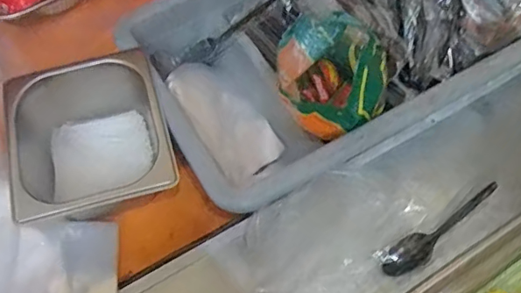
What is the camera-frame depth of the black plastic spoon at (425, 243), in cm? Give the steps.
Opposite edges: (379, 260), (497, 185)
True size parallel to the image plane ≈ 14.1 cm
Size in pixels = √((497 - 379)² + (260 - 185)²) = 140 px
Focal length ≈ 500 px
Distance = focal length × true size / size in pixels = 500 × 14.1 / 140 = 50.4 cm
